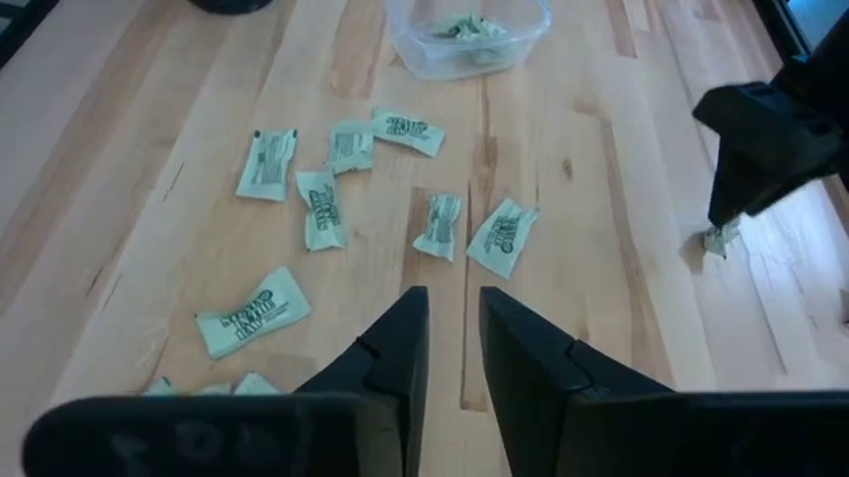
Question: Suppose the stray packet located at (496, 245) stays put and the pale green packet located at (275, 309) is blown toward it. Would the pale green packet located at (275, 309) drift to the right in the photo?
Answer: yes

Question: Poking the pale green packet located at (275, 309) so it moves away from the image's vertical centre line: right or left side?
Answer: right

